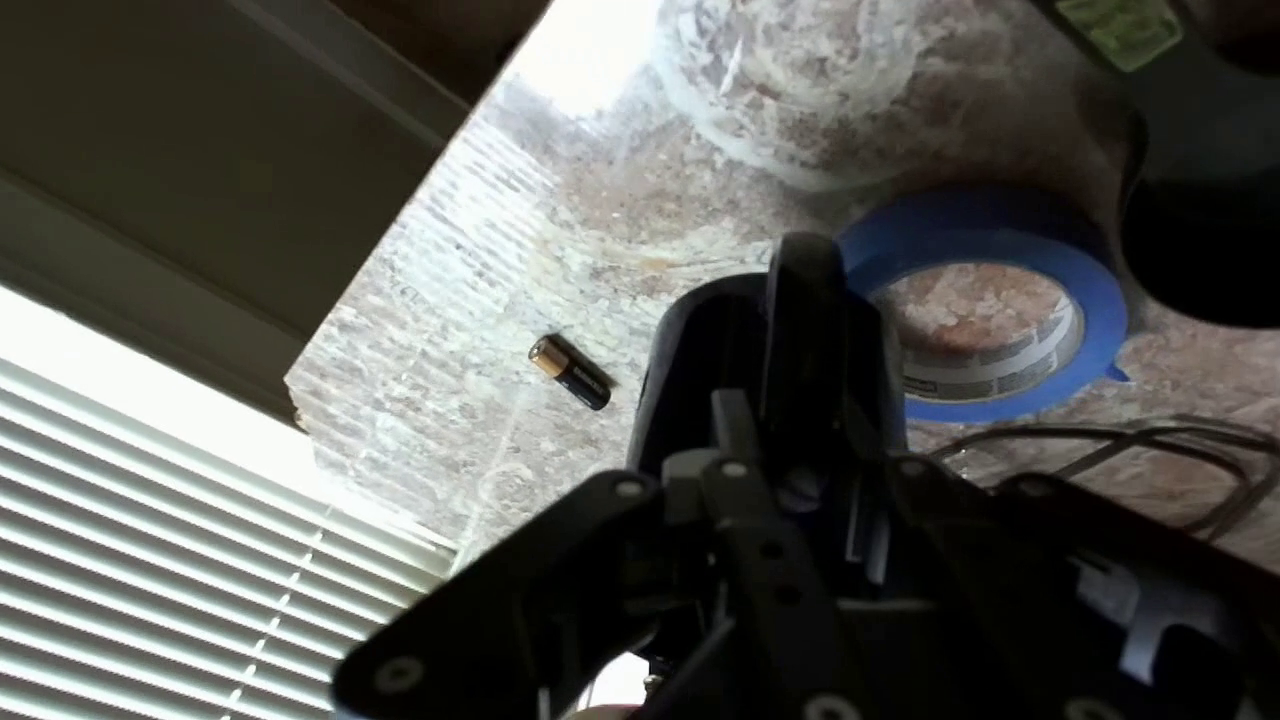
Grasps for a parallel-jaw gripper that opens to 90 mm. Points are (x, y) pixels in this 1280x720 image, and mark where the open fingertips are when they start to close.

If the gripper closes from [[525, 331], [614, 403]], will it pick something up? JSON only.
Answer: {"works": true}

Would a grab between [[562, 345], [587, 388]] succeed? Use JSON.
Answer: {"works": false, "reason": "too_narrow"}

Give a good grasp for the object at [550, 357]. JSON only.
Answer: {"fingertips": [[516, 319], [630, 409]]}

